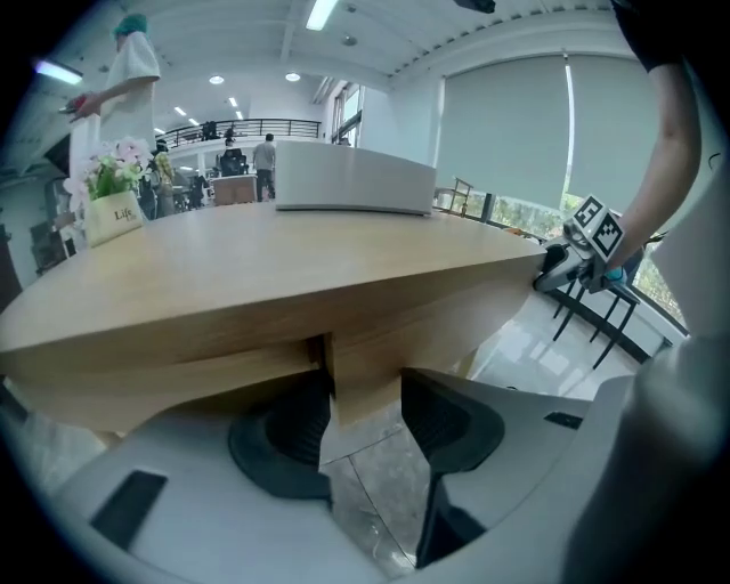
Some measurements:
Prompt: Please report the distance between the lens and the spot at column 484, row 177. Use centimetres. Digits only.
Response: 166

Prompt: Please report the distance between the lens and the spot at column 361, row 218. Use centimetres. Digits only.
Response: 17

Prompt: Please report the distance between the lens and the spot at column 373, row 193. Use centimetres. Digits only.
Response: 23

Prompt: Please report the distance between the lens and the spot at column 421, row 142. Use centimetres. Digits only.
Response: 210

